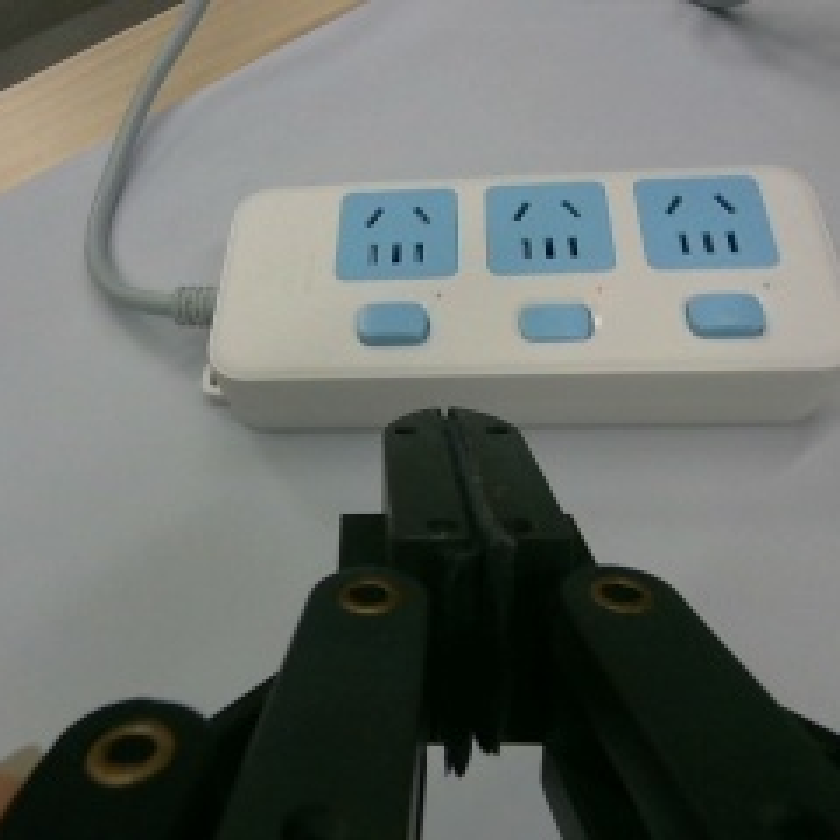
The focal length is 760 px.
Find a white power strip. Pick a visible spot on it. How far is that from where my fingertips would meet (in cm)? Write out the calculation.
Where the fingertips would meet: at (450, 471), depth: about 11.4 cm
White power strip: at (610, 295), depth: about 20.1 cm
Forward = object depth - fingertip depth = 20.1 - 11.4 = 8.7 cm
Right of the fingertips: about 5.0 cm
Down from the fingertips: about -4.1 cm
Distance = sqrt(forward^2 + right^2 + down^2) = sqrt(8.7^2 + 5.0^2 + (-4.1)^2) = 10.8 cm
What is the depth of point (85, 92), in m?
0.35
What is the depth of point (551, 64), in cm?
29.8
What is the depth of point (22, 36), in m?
1.55
